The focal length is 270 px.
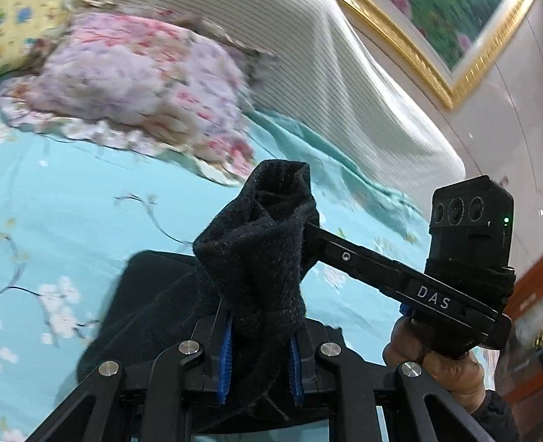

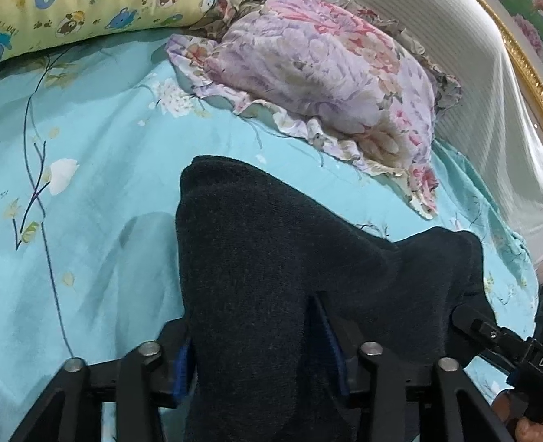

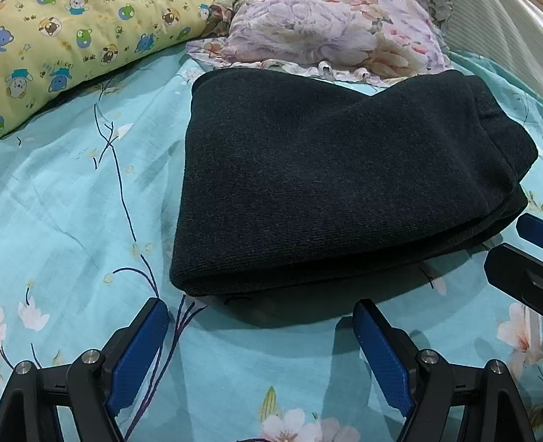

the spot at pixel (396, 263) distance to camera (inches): 4
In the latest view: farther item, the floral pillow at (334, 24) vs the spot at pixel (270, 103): floral pillow at (334, 24)
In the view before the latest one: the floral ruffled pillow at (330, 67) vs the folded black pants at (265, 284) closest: folded black pants
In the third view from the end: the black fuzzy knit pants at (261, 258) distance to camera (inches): 4
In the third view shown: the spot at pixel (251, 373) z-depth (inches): 4
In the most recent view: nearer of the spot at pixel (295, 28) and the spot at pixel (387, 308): spot at pixel (387, 308)
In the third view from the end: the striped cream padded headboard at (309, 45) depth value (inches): 18
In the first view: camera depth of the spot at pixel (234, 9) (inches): 15
